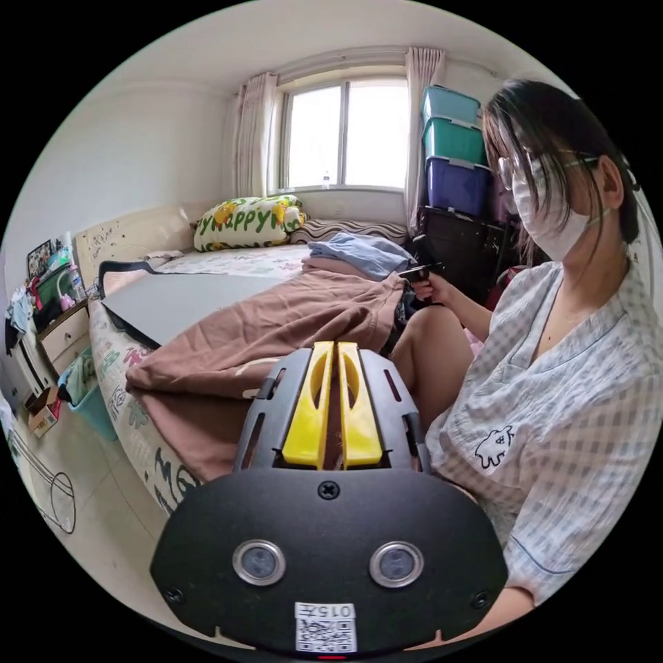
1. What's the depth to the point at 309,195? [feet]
6.5 ft
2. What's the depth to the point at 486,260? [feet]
3.3 ft
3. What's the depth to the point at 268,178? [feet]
6.5 ft
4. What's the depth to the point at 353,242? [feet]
3.0 ft
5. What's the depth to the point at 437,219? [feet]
3.6 ft
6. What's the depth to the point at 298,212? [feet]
5.8 ft
